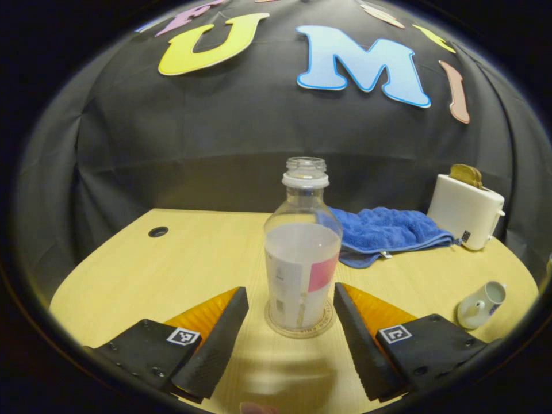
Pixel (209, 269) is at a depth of 29.3 centimeters.
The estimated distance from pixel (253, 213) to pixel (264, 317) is 32.6 centimeters.
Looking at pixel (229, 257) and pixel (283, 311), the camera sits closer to pixel (283, 311).
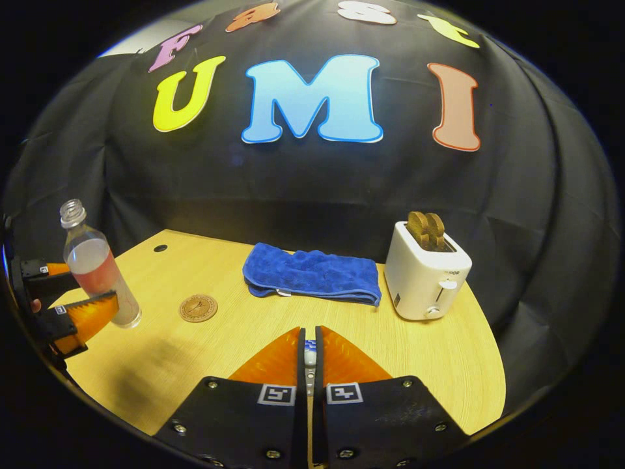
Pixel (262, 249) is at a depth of 56.1 centimeters.
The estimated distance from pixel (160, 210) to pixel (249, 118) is 54.0 centimeters.
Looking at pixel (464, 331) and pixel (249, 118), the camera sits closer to pixel (464, 331).
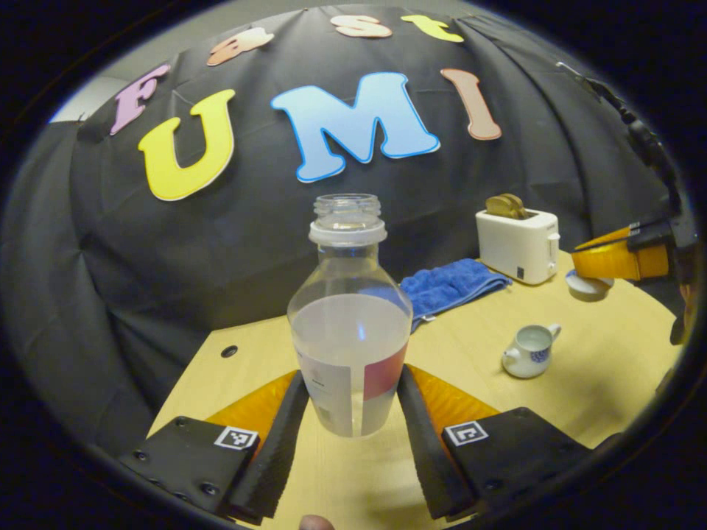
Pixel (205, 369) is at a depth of 47.3 centimeters.
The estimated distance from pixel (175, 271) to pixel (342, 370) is 68.6 centimeters.
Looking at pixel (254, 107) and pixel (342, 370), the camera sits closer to pixel (342, 370).
